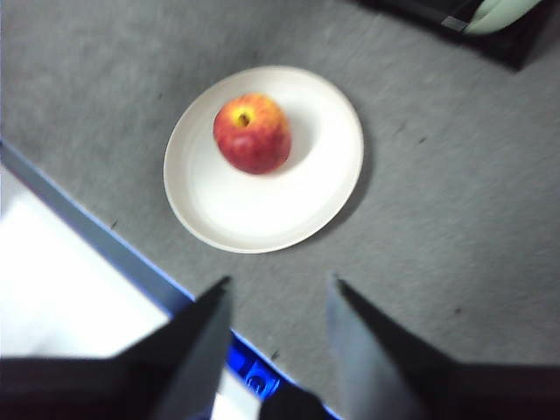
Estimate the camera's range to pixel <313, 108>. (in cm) 41.9 cm
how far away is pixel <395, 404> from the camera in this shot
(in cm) 7.9 cm
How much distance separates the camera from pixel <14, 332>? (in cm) 39.7 cm
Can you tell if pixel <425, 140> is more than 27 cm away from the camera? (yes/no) Yes
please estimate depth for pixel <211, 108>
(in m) 0.438 m
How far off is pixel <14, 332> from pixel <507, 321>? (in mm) 463 mm
